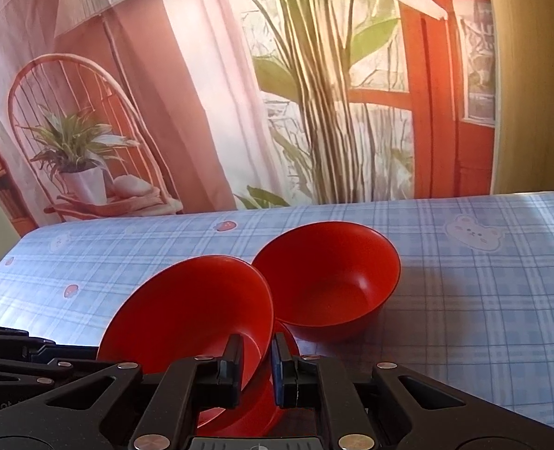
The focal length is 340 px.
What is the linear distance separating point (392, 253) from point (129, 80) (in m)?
0.45

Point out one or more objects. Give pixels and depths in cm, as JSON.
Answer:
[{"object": "printed backdrop", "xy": [225, 74], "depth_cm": 43.0}]

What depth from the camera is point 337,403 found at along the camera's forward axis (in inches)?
2.67

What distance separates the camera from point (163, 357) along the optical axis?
18.9 centimetres

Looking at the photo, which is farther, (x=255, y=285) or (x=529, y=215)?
(x=529, y=215)

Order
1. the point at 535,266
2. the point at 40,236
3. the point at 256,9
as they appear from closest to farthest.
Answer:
the point at 535,266
the point at 256,9
the point at 40,236

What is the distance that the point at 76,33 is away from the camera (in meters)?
0.42

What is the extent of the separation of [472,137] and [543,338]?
24.7 cm

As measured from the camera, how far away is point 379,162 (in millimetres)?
435

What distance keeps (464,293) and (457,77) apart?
23.8 cm

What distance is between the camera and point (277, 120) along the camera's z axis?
0.45 m

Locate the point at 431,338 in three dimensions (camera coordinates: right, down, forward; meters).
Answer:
(0.121, 0.085, 0.240)

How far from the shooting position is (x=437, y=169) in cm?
40.2

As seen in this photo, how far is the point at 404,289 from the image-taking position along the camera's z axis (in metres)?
0.29

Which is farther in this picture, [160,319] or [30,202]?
[30,202]

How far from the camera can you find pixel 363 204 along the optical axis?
1.374 feet

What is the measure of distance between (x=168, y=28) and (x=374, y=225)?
1.199ft

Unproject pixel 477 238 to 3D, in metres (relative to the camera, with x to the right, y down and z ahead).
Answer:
(0.205, 0.009, 0.314)
